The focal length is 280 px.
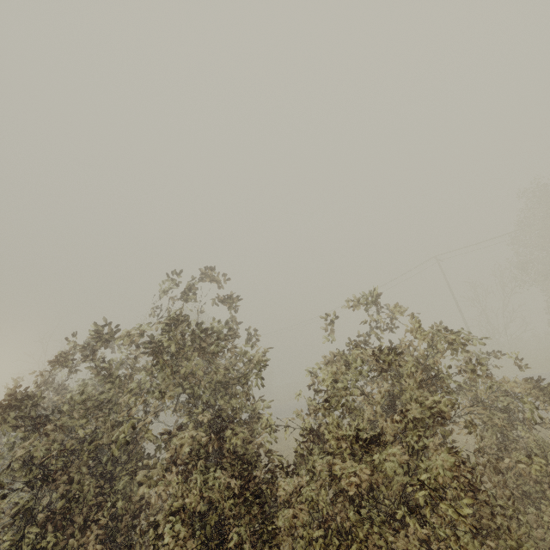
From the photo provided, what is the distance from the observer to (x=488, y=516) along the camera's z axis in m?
4.17

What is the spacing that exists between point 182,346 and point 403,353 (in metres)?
4.27

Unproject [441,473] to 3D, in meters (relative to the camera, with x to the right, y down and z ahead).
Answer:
(1.92, 2.30, 3.18)

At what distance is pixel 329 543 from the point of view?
3775 mm

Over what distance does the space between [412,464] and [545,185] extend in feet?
98.6

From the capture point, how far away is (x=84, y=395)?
557 cm

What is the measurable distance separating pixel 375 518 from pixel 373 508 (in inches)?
10.4

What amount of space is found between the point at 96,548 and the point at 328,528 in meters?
3.76

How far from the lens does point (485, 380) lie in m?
6.12

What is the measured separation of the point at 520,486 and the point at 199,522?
6352 millimetres

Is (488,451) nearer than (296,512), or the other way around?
(296,512)

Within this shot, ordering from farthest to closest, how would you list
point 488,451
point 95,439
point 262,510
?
1. point 488,451
2. point 95,439
3. point 262,510

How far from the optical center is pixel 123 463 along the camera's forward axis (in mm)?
5902

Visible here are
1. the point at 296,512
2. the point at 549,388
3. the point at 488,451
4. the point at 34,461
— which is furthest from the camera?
the point at 488,451

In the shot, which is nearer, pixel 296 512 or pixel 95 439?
pixel 296 512

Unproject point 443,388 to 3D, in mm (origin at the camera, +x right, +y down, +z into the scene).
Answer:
(3129, 2104, 5121)

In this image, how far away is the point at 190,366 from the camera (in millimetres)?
5617

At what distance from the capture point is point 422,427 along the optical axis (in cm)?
405

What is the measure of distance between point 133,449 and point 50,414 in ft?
6.13

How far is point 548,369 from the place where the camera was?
66.1 ft

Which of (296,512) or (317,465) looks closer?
(296,512)

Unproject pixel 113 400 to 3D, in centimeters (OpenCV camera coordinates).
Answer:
(-366, 286, 624)

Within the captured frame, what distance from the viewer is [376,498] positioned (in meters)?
3.82
